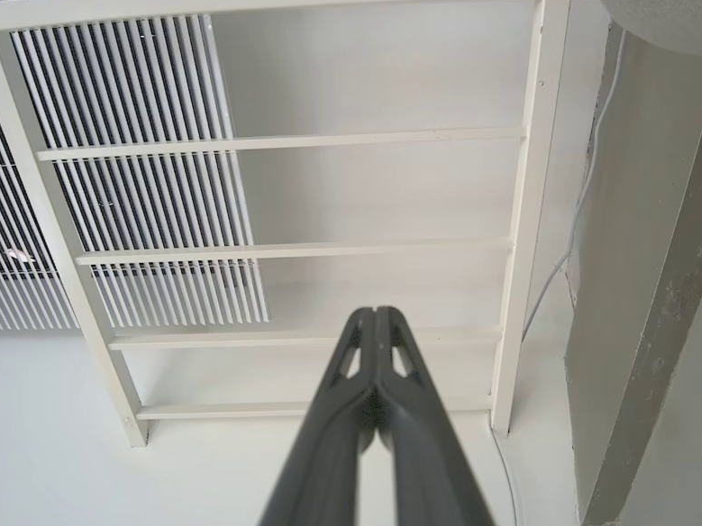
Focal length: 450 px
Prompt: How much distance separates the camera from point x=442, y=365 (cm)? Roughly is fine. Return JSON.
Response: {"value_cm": 99}

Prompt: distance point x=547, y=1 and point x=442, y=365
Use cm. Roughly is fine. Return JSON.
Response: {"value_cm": 71}

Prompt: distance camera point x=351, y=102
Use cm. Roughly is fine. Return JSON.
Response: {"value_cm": 91}

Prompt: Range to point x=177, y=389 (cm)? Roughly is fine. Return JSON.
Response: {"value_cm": 101}

